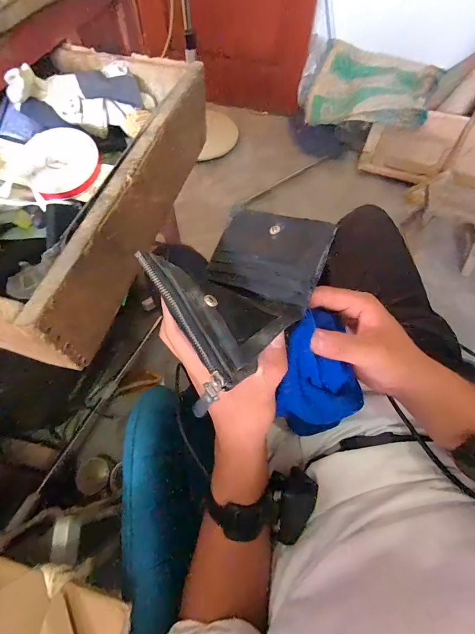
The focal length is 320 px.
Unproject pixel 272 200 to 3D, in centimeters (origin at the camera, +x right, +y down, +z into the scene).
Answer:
(17.7, -59.4, 162.5)

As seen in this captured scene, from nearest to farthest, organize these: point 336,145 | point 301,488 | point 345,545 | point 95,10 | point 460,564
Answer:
point 460,564 → point 345,545 → point 301,488 → point 95,10 → point 336,145

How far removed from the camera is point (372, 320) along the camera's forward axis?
0.28m

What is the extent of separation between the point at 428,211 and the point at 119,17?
107.2 cm

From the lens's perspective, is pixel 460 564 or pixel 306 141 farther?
pixel 306 141

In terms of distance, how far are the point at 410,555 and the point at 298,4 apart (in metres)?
1.72

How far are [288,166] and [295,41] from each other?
0.49m

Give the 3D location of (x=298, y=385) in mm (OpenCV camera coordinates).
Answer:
(49, 55, 268)

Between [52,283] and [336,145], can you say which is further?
[336,145]

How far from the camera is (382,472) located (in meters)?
0.32

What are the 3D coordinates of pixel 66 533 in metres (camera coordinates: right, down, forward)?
(-0.198, 0.250, 0.381)

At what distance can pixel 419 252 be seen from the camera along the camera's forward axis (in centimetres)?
124.6

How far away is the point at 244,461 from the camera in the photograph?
0.918 ft

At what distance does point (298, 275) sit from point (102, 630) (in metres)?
0.34

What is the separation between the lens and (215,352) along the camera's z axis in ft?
0.68

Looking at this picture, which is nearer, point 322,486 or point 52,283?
point 52,283

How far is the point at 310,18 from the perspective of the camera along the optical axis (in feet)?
4.07

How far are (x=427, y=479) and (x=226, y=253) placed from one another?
0.28 metres

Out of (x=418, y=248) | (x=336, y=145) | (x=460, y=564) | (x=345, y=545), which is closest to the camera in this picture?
(x=460, y=564)

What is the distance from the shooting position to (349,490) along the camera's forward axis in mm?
321

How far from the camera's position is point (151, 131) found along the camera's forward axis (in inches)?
13.83

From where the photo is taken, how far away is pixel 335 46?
1.30m

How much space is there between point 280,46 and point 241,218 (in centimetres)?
153.1
